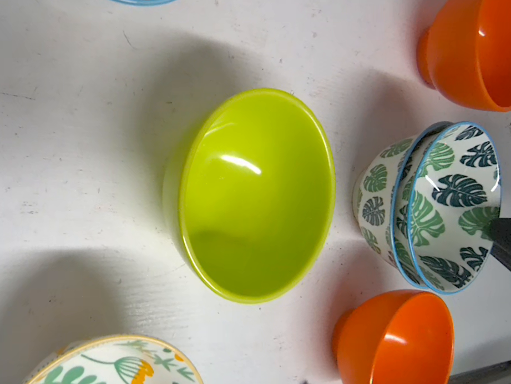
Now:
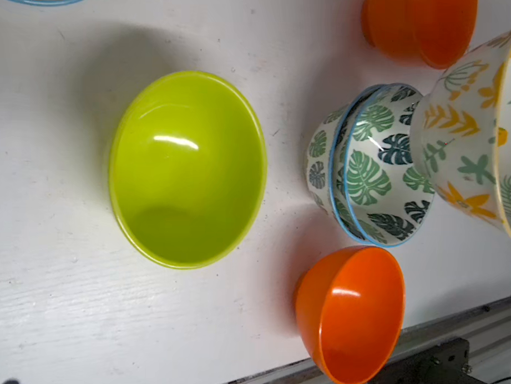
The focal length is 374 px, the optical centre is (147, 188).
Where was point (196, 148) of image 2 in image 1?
[259, 172]
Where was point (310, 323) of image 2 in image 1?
[356, 369]
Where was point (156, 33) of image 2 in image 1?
[221, 47]
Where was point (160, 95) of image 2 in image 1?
[232, 112]
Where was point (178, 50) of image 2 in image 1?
[241, 67]
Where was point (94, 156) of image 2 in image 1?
[149, 171]
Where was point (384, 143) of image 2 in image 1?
[440, 182]
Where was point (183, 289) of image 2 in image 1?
[225, 321]
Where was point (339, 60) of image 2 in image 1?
[394, 93]
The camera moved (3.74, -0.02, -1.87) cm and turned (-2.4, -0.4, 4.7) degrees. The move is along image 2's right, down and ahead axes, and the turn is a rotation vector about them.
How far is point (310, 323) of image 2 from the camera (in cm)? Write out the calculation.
In image 1: (356, 369)
Lens distortion: small, but non-square pixels can throw off triangulation
Depth by eye: about 30.4 cm
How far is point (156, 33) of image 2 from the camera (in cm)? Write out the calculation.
In image 1: (221, 47)
Lens distortion: small, but non-square pixels can throw off triangulation
Depth by eye: about 26.8 cm
